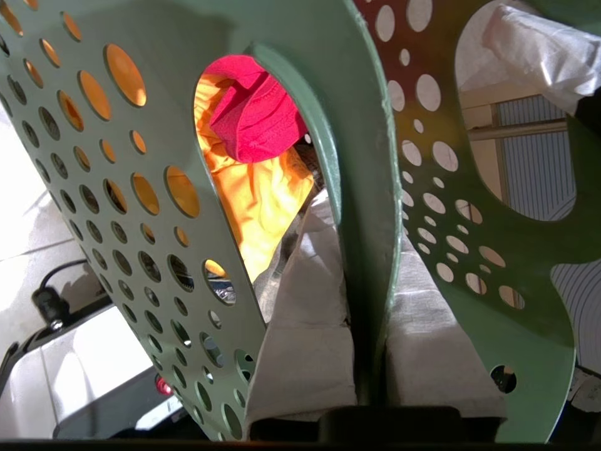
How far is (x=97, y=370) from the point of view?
1.718ft

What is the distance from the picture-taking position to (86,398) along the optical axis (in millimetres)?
528

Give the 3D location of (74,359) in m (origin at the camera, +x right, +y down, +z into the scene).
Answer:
(-0.278, 0.165, 0.500)

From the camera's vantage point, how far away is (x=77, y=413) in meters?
0.53

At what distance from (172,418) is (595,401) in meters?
0.54

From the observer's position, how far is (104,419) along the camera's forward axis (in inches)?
21.61

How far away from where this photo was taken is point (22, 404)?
47.9 cm

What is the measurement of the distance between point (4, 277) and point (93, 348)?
293mm

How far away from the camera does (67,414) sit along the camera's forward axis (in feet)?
1.70

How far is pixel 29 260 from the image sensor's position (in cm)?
69.1

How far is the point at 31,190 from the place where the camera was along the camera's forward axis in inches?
27.06

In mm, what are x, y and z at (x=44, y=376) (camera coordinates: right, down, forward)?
(-306, 181, 485)

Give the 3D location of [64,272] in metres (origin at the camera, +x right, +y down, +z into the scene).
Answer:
(-0.407, 0.081, 0.701)

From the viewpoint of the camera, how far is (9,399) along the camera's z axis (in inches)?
18.36
